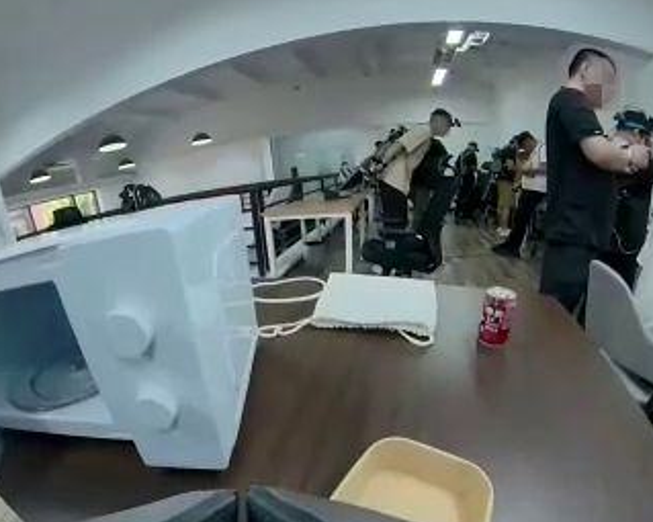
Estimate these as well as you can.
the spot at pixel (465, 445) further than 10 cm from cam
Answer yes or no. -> Yes
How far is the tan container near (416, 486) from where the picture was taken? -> 24.5 cm
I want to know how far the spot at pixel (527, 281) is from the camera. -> 293.8 cm
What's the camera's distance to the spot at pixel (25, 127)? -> 278.6 cm
